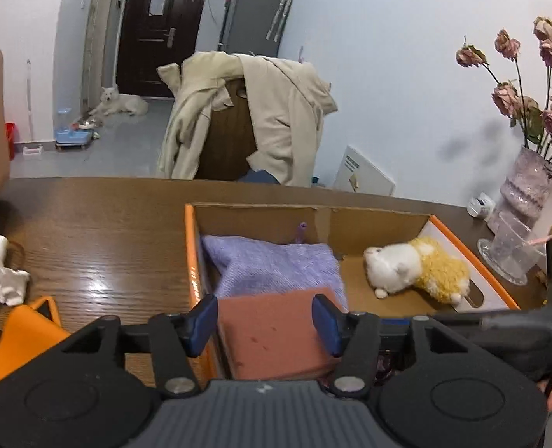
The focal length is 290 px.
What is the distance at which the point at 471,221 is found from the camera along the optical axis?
1.991ft

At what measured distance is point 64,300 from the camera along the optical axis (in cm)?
20.8

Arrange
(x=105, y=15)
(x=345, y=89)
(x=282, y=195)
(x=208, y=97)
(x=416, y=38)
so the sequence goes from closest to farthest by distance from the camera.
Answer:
(x=282, y=195) → (x=208, y=97) → (x=416, y=38) → (x=345, y=89) → (x=105, y=15)

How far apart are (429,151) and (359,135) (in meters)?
0.48

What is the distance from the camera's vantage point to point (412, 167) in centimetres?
103.2

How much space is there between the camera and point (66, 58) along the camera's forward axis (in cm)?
174.7

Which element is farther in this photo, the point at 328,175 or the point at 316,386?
the point at 328,175

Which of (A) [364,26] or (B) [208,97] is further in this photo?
(A) [364,26]

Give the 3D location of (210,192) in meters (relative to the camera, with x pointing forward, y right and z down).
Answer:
(0.422, -0.097, -0.047)

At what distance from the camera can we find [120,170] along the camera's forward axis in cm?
188.2

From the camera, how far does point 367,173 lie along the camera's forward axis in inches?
50.79

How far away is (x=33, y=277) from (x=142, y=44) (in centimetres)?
442.4

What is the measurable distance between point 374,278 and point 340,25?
174.7 cm

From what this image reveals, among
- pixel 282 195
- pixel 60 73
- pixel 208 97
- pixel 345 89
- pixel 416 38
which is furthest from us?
pixel 60 73

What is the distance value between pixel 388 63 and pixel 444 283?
47.23 inches

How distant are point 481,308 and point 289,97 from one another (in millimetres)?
831

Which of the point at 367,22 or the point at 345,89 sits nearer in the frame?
the point at 367,22

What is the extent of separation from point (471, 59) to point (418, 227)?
49.7 centimetres

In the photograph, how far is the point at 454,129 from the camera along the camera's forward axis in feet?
2.70

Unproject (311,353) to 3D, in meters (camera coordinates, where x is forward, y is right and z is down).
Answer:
(0.188, 0.025, 0.090)

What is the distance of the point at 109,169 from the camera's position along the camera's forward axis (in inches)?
73.40

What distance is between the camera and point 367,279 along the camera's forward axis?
330mm

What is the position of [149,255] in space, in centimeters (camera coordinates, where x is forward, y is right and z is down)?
(28.6, -13.3, 3.3)
